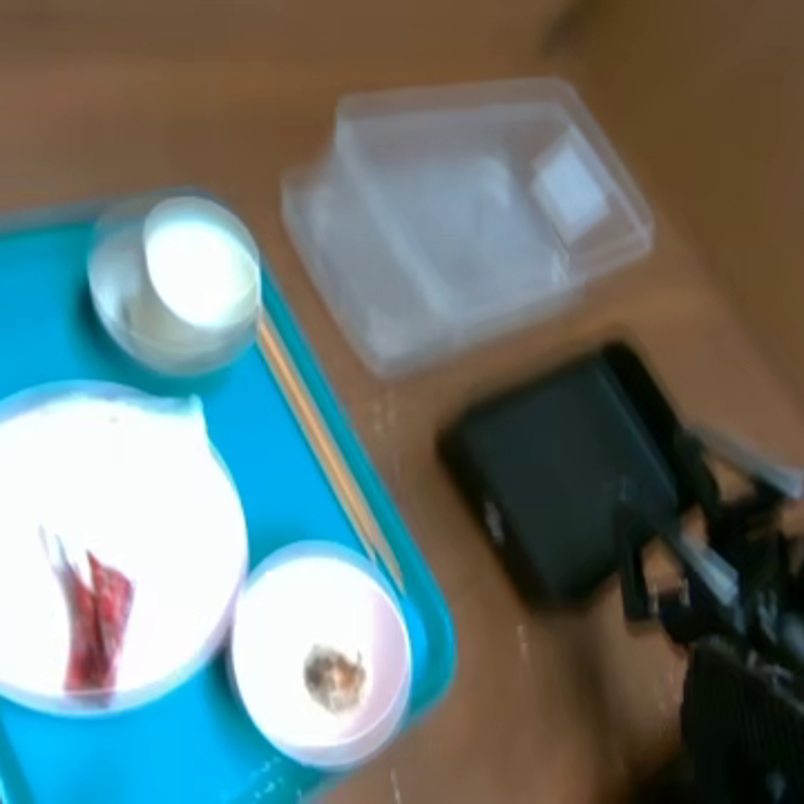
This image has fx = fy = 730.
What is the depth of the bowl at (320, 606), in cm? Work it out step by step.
True size ≈ 11.6 cm
Edge pixels: (231, 656), (412, 656)
Size in pixels = 412 − 231 = 181 px
Distance from the camera = focal length × true size / size in pixels = 730 × 11.6 / 181 = 46.8 cm
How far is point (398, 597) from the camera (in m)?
0.529
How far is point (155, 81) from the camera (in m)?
0.633
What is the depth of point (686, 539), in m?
0.394
